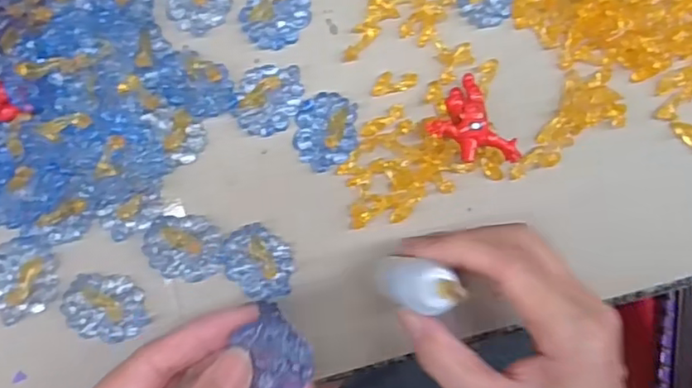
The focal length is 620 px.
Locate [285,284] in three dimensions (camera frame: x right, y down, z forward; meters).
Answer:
(-0.030, 0.045, 0.305)

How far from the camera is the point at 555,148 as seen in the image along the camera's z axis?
32.3 centimetres

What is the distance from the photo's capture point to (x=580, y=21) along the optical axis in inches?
12.74

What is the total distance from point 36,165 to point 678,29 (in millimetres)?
329

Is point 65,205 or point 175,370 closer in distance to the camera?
point 175,370

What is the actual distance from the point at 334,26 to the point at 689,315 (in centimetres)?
45.1

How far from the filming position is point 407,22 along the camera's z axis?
315 mm

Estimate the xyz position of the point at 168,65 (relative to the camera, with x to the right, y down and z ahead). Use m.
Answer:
(-0.084, -0.061, 0.292)

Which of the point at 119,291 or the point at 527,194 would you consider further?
the point at 527,194

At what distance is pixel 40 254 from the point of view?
286mm

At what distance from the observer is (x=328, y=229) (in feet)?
1.020

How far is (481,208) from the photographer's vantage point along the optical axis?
0.322 meters

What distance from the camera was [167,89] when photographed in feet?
0.955

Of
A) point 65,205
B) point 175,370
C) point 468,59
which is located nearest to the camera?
point 175,370

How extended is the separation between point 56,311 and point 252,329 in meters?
0.115

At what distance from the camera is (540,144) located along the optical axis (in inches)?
12.79

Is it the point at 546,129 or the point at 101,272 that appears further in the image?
the point at 546,129

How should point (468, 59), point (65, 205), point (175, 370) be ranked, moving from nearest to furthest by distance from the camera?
1. point (175, 370)
2. point (65, 205)
3. point (468, 59)

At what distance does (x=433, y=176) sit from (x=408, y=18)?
0.269 ft

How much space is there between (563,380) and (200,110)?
197mm

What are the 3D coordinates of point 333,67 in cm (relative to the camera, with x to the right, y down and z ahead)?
(-0.7, -6.4, 31.4)

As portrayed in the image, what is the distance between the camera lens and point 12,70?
0.870ft

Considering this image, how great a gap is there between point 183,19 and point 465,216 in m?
0.173
